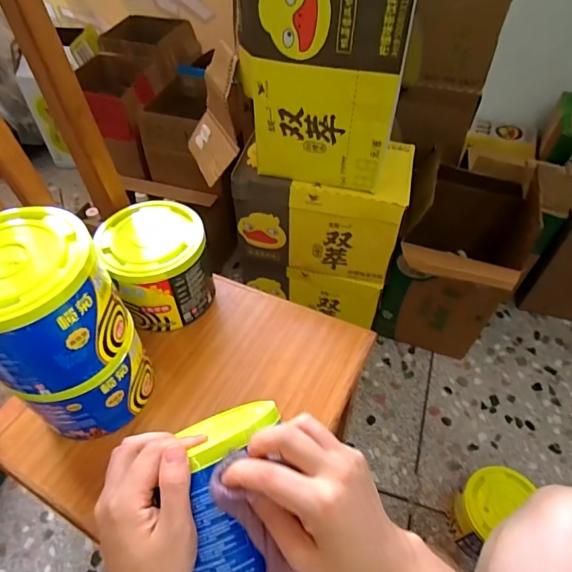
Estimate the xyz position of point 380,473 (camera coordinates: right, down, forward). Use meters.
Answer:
(0.189, 0.376, 0.874)

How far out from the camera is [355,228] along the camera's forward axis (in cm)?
79.9

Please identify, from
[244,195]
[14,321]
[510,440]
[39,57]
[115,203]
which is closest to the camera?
[14,321]

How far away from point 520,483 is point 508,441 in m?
0.190

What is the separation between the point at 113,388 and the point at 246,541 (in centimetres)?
22.4

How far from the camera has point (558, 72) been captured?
4.088ft

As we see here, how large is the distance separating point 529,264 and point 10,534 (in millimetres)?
1196

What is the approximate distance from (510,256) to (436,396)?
344 mm

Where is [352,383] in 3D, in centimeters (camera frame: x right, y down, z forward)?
(8.3, 12.2, 54.2)

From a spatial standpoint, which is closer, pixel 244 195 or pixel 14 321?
pixel 14 321

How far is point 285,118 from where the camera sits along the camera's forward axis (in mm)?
680

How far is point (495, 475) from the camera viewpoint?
2.506 ft

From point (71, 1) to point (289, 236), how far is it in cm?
112.6

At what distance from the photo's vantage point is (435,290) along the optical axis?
0.885m

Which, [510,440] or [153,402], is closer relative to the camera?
[153,402]

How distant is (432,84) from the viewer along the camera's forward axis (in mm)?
951

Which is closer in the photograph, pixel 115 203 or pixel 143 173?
pixel 115 203

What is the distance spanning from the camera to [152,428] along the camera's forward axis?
0.512 metres

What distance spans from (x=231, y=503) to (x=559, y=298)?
41.75 inches

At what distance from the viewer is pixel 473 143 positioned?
1173 millimetres

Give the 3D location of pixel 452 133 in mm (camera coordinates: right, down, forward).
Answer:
(386, -354, 1007)

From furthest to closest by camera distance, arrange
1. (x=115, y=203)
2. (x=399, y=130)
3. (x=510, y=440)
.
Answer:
(x=399, y=130), (x=510, y=440), (x=115, y=203)

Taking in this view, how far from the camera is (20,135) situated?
1.436 m
